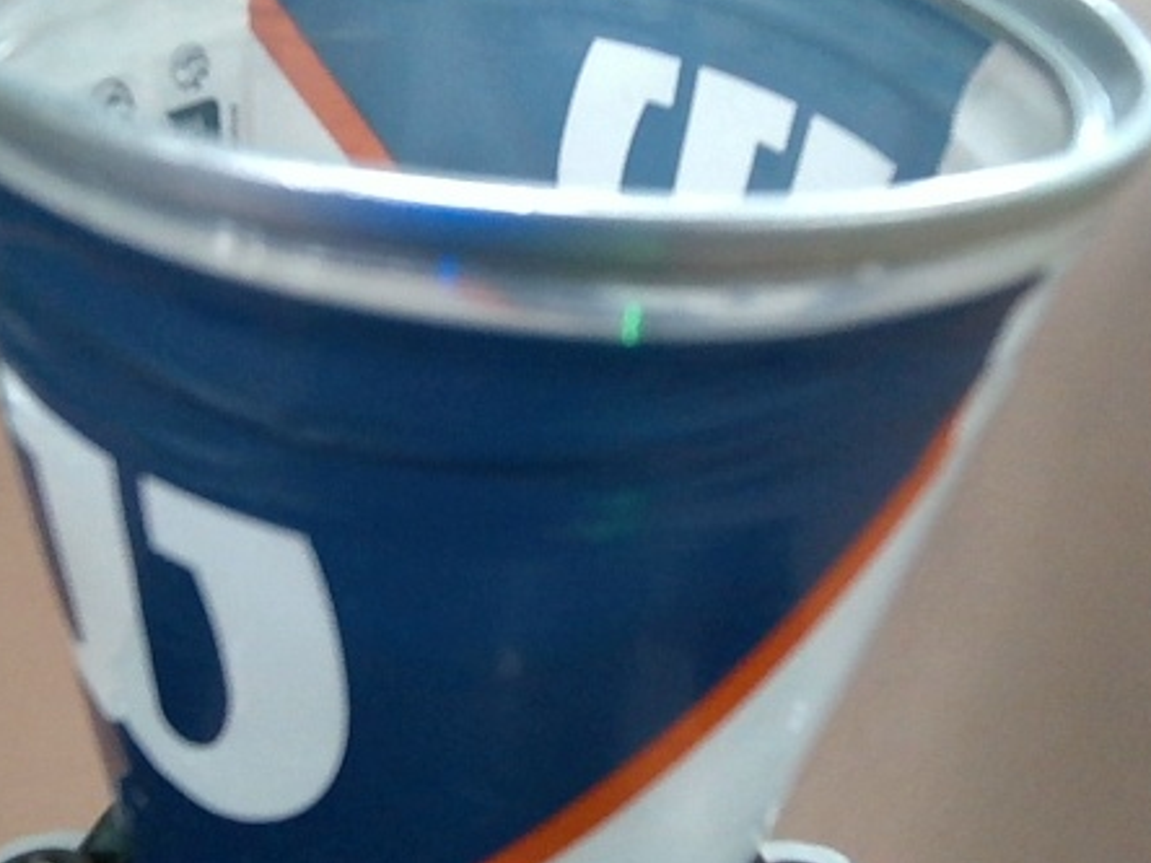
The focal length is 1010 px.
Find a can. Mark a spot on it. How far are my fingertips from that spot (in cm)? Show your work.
Where the fingertips would meet: at (429, 810), depth ~ 16.4 cm
Can: at (488, 444), depth ~ 7.5 cm
Forward = object depth - fingertip depth = 7.5 - 16.4 = -8.9 cm
Right of the fingertips ~ 1.0 cm
Down from the fingertips ~ -6.1 cm
Straight-line distance = sqrt(forward**2 + right**2 + down**2) = sqrt((-8.9)**2 + 1.0**2 + (-6.1)**2) = 10.8 cm
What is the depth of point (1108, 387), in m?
0.37
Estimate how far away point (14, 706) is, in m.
0.31
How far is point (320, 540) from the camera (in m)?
0.08
